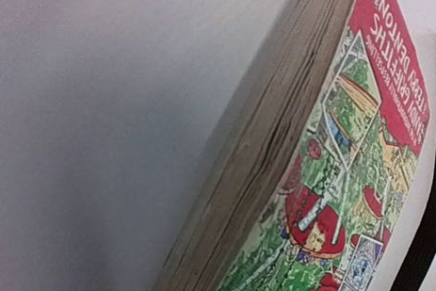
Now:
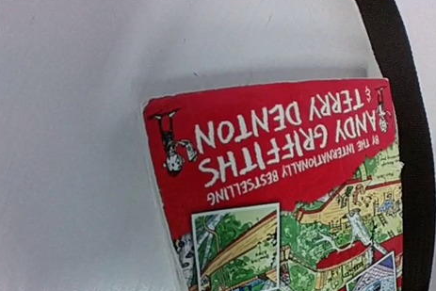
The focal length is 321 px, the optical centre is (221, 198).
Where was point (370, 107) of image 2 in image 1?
moved
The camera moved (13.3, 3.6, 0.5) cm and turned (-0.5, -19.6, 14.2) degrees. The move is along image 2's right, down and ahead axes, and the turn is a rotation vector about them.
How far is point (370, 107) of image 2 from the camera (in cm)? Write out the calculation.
Match in image 1: it moved, so can't triangulate
Depth by eye ≈ 14.1 cm
